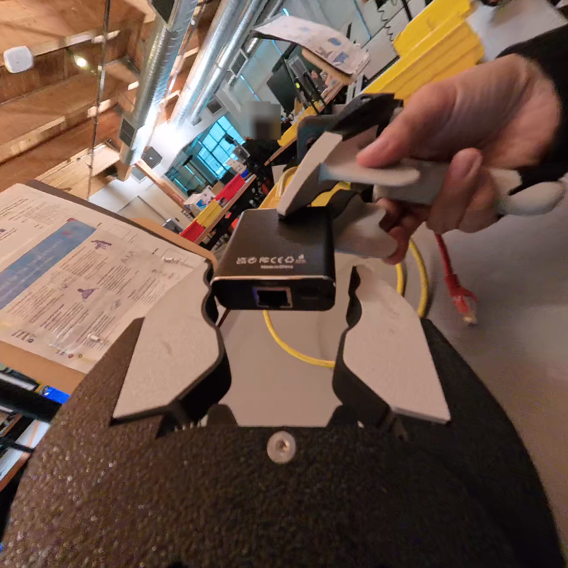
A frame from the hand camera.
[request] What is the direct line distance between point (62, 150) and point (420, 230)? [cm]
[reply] 636.0 cm.
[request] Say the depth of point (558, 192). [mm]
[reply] 128 mm.
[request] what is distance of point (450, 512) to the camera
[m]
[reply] 0.041 m.
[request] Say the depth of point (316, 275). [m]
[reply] 0.093 m.
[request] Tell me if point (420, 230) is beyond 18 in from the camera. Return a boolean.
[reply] False
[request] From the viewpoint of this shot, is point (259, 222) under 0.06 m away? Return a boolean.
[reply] False
